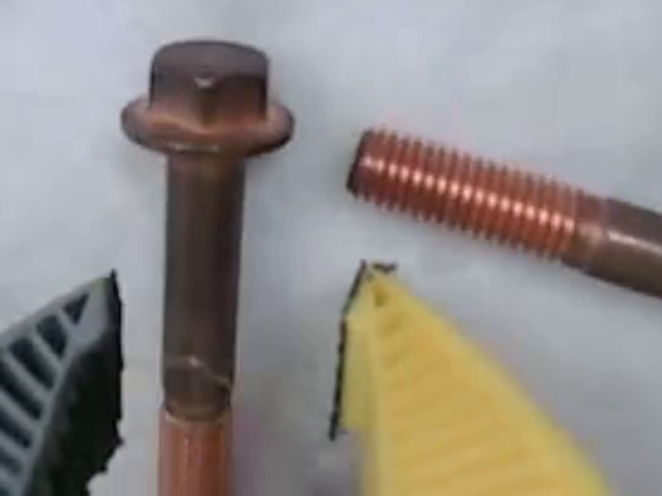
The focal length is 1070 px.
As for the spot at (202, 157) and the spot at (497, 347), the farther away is the spot at (497, 347).
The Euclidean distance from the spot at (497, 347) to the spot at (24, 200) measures 67 millimetres.
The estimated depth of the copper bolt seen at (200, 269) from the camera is 137 millimetres.
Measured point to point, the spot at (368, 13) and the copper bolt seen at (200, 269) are 39 millimetres apart.
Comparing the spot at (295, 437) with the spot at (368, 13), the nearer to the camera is the spot at (368, 13).
